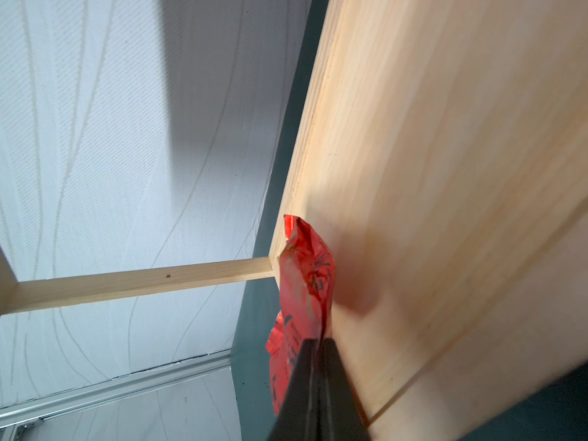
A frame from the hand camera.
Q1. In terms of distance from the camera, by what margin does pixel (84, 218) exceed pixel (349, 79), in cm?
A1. 18 cm

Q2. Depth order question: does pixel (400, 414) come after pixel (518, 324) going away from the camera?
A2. yes

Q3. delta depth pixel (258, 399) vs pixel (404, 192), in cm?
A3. 29 cm

